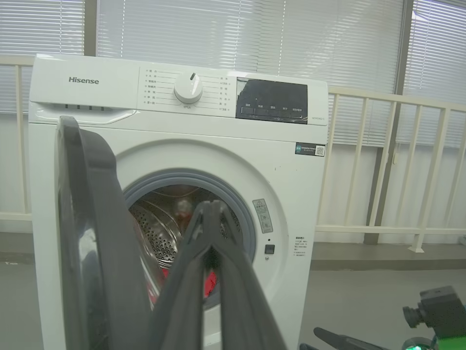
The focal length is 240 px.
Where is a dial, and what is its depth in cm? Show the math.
Location: (188, 84)
Edge pixels: (188, 72), (188, 103)
Size in pixels = 103 − 72 = 31 px
True size ≈ 5.9 cm
Depth = focal length × true size ÷ size in pixels = 240 × 5.9 ÷ 31 = 45.7 cm
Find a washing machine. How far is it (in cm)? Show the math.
Location: (209, 134)
Edge pixels: (31, 201), (317, 209)
Size in pixels = √((317 − 31)² + (209 − 201)²) = 286 px
True size ≈ 55.8 cm
Depth = focal length × true size ÷ size in pixels = 240 × 55.8 ÷ 286 = 46.8 cm
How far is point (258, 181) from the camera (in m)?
0.481
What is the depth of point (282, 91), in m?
0.465
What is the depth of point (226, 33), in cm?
110.1
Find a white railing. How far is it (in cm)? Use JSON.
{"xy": [418, 230], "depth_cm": 126.8}
